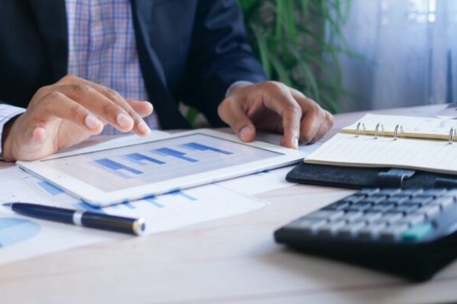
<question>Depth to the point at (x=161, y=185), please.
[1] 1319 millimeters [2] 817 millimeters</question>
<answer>[2]</answer>
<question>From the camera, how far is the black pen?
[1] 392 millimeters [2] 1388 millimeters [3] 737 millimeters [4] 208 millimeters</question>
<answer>[3]</answer>
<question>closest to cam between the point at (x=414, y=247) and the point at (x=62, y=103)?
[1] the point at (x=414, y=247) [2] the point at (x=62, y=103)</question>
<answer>[1]</answer>
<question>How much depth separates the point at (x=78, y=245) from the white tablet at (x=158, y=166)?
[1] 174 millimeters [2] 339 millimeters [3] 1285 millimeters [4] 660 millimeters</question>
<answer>[1]</answer>
